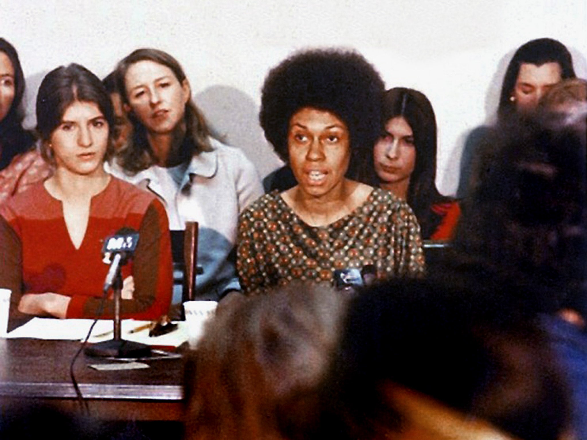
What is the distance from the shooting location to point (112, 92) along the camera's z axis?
637 cm

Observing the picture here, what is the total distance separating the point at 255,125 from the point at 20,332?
3.35ft

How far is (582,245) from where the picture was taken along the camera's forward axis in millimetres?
3986

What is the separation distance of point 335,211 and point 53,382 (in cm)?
216

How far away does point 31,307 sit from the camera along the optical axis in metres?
6.39

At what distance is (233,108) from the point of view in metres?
6.30

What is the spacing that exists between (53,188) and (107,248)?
1.74 ft

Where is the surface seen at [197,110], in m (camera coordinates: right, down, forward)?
(-0.30, -0.35, 6.33)

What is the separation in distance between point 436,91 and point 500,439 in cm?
505

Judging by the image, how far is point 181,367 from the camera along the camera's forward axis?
1.49 metres

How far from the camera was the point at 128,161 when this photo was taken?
6.36 metres

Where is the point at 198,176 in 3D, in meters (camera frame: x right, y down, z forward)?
(-0.30, -0.14, 6.35)

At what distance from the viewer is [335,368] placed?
1.23 meters

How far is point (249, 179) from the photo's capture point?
632cm

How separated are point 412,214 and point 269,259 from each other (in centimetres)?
47

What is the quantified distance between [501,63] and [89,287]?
148 centimetres

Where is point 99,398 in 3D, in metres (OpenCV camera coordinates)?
(-0.40, 0.37, 4.18)

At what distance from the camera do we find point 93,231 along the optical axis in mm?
6426
